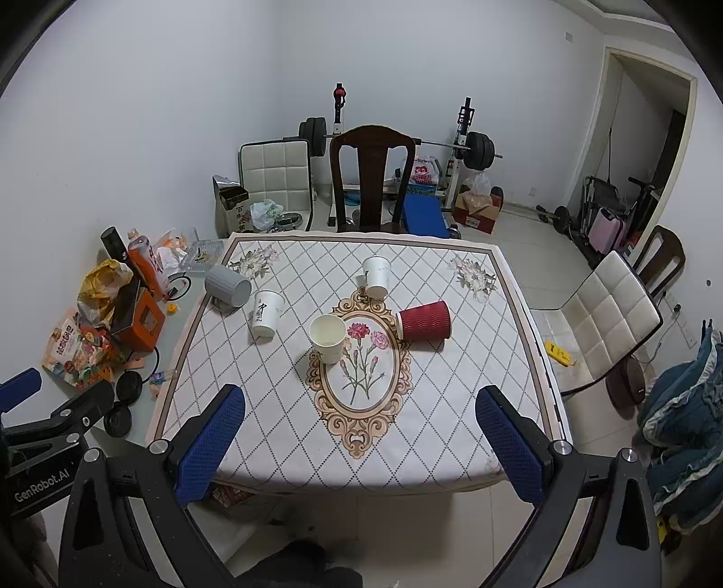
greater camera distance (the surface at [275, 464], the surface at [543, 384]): The surface at [543, 384]
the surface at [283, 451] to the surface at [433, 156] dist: 255.6 cm
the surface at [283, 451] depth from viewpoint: 45.1 cm
